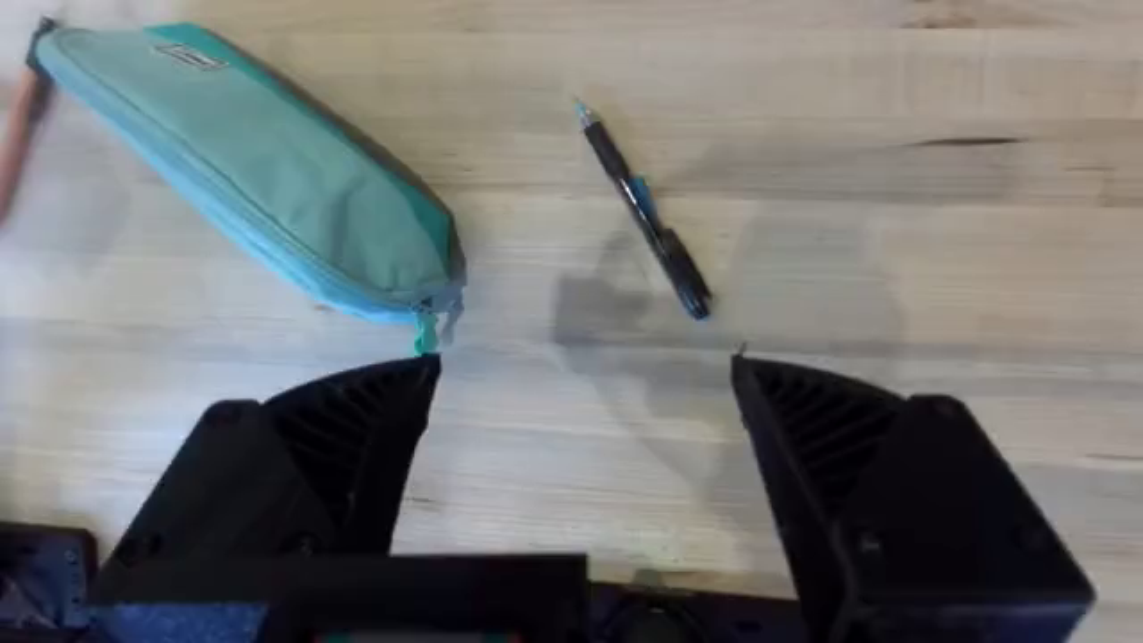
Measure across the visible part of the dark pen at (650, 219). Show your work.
Physical span ≈ 13.9 cm
Endpoints: (585, 106), (706, 315)
Span in the image = √((706 − 585)² + (315 − 106)²) = 241 px
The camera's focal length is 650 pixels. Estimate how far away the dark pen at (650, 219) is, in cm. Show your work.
Distance = focal length × physical span ÷ span in the image = 650 × 13.9 ÷ 241 = 37.5 cm
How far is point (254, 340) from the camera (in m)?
0.43
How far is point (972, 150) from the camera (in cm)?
35.6
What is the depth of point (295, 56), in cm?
39.5
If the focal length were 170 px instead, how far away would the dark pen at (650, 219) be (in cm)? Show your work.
Distance = focal length × physical span ÷ span in the image = 170 × 13.9 ÷ 241 = 9.8 cm
